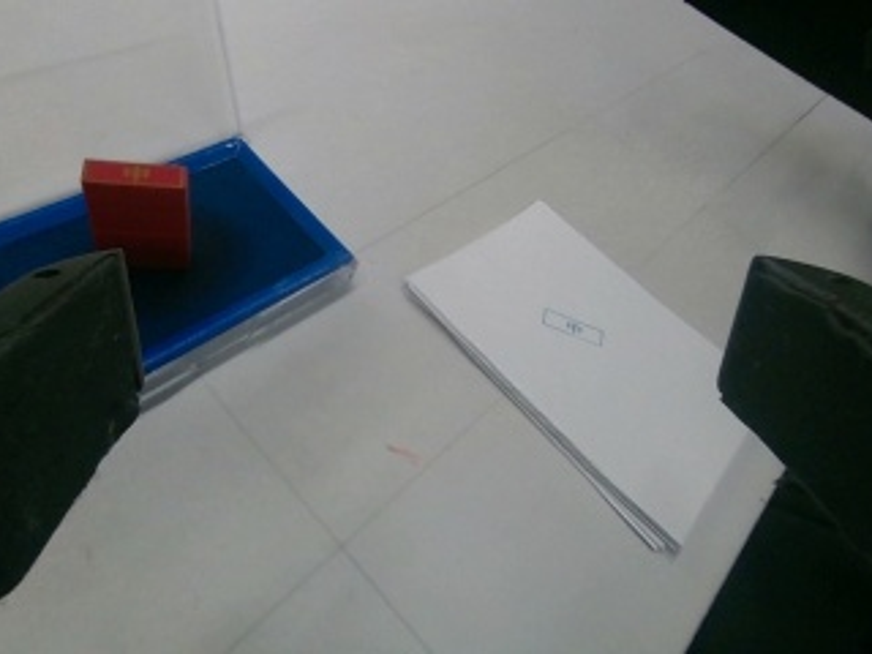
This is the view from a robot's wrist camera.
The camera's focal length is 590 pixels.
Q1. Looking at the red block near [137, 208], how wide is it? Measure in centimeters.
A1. 3.3 centimeters.

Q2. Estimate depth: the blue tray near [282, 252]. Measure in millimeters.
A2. 243 millimeters.

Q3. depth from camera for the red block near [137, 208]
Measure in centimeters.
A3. 20.0 centimeters.

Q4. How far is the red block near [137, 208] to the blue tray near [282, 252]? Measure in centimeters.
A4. 6.0 centimeters.

